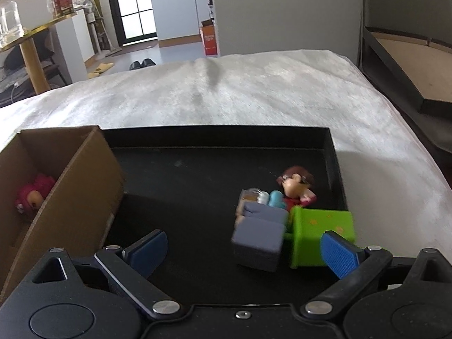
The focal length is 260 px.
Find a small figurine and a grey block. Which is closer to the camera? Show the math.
Small figurine: at (296, 182), depth: about 24.5 cm
Grey block: at (258, 238), depth: about 19.3 cm
Compare the depths: 19.3 < 24.5
Closer: grey block
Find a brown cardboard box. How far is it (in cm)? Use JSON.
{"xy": [76, 201], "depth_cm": 18.8}
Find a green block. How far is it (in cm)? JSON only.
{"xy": [308, 223], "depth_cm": 19.1}
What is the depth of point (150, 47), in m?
2.617
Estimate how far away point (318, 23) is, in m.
1.362
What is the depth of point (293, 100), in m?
0.434
